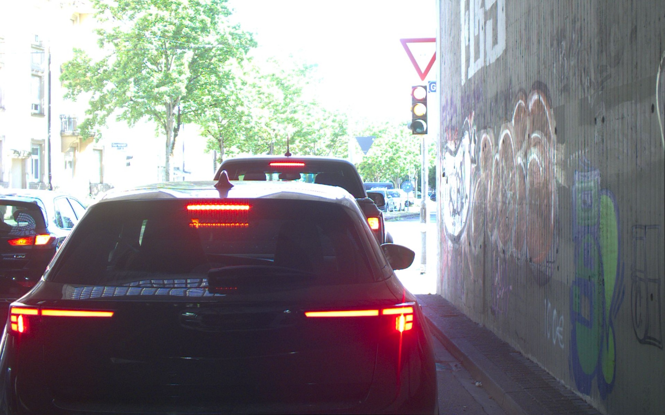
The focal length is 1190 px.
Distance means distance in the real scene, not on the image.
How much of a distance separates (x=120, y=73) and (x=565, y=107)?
48.8 meters

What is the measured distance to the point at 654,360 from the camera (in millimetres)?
6416

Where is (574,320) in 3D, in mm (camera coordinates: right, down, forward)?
(1712, 821, 8331)

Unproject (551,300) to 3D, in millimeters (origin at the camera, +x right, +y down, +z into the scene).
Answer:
(1691, 734, 9070)

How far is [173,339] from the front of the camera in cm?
426

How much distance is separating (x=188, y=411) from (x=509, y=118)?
7.25 meters

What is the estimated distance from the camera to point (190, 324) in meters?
4.26

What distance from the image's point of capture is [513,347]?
10.7 meters

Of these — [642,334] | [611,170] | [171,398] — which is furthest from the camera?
[611,170]

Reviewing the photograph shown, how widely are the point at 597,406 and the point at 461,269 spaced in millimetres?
6534

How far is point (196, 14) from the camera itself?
184 ft

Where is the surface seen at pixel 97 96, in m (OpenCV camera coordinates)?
(-12.77, -5.84, 64.99)

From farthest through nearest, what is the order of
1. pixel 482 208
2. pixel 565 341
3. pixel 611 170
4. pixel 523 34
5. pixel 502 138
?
pixel 482 208 → pixel 502 138 → pixel 523 34 → pixel 565 341 → pixel 611 170

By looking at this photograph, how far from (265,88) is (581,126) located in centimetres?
6183

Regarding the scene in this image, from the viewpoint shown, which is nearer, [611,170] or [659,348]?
[659,348]

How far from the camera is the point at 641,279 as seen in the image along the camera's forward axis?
6.71 meters

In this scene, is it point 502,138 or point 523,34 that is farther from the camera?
point 502,138

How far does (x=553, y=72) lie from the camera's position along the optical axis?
9037 millimetres

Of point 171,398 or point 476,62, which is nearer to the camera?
point 171,398

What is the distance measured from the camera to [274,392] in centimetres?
423

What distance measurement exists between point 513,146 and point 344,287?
261 inches

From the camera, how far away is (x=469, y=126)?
1374 centimetres

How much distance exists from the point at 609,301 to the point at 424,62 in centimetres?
1264
